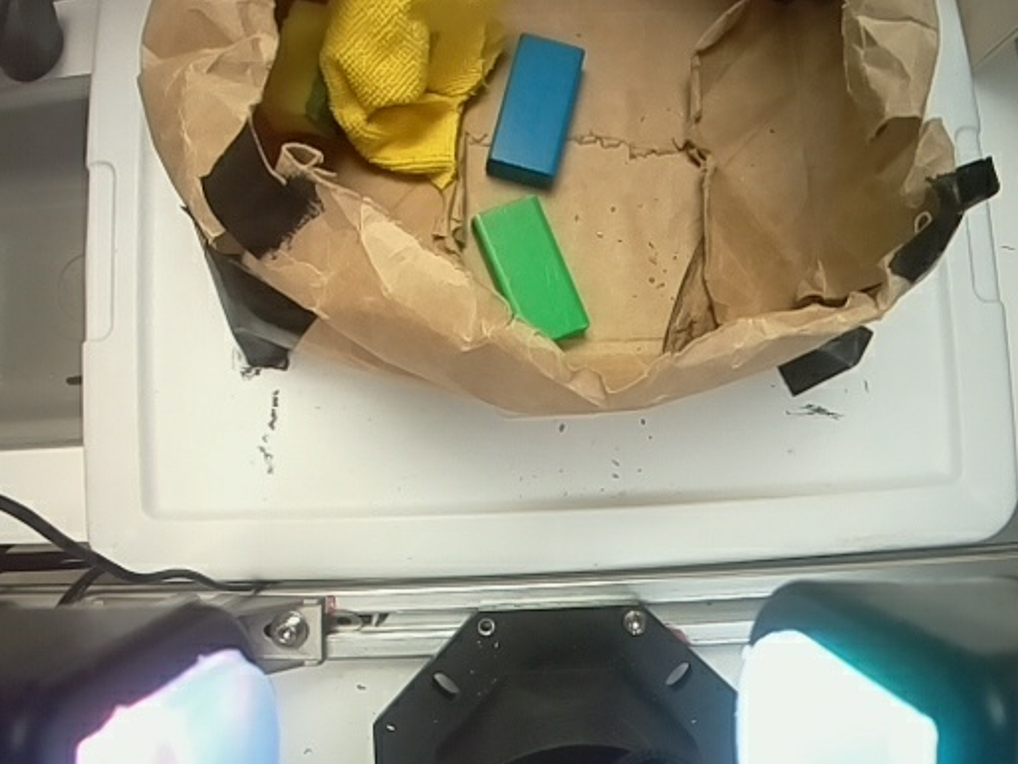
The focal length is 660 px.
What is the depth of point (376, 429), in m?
0.282
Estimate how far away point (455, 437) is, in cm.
28.1
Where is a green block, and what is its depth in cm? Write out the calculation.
Pixel: (516, 237)
Opposite edges: (503, 206), (558, 340)
Span in pixels = √((558 - 503)² + (340 - 206)²) = 145 px
True span ≈ 6.0 cm
Distance = focal length × true span / span in pixels = 660 × 6.0 / 145 = 27.3 cm
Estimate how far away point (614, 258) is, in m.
0.286
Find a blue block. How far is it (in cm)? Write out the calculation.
Pixel: (538, 106)
Opposite edges: (519, 180), (554, 40)
Span in pixels = √((554 - 519)² + (180 - 40)²) = 144 px
True span ≈ 6.2 cm
Distance = focal length × true span / span in pixels = 660 × 6.2 / 144 = 28.4 cm
